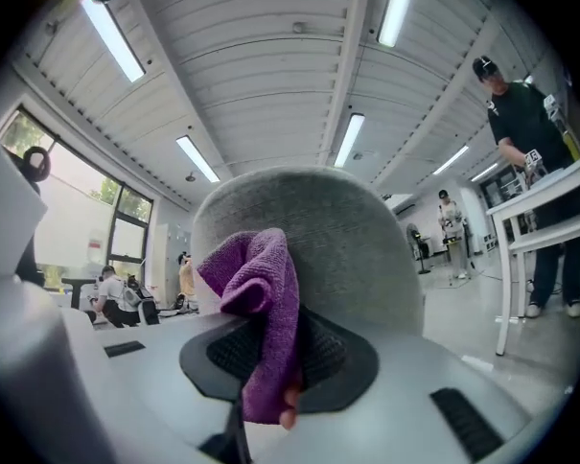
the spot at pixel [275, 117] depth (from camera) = 6.4 ft
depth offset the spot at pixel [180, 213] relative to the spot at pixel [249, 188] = 11.5 ft
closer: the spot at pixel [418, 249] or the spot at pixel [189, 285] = the spot at pixel [189, 285]
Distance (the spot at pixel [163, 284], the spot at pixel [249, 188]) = 11.6 ft
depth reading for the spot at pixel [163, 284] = 7.5 ft
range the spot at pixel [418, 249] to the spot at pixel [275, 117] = 19.6 ft
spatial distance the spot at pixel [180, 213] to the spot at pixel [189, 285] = 7.8 ft
